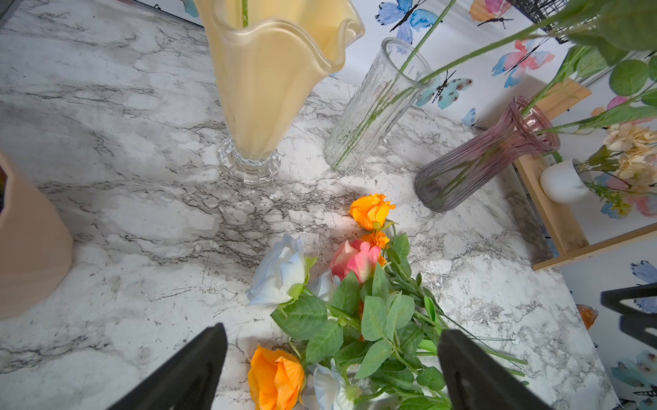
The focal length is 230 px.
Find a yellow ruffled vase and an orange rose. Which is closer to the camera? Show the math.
Yellow ruffled vase: pixel (272, 57), depth ~ 16.9 cm
Orange rose: pixel (277, 374), depth ~ 22.7 cm
Depths: 16.9 < 22.7
Closer: yellow ruffled vase
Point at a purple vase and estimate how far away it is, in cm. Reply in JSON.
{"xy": [459, 173], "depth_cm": 40.5}
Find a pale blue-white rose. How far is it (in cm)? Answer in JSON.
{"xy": [281, 269], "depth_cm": 21.2}
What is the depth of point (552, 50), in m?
0.56
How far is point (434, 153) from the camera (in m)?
0.57
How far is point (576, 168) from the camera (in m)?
0.53
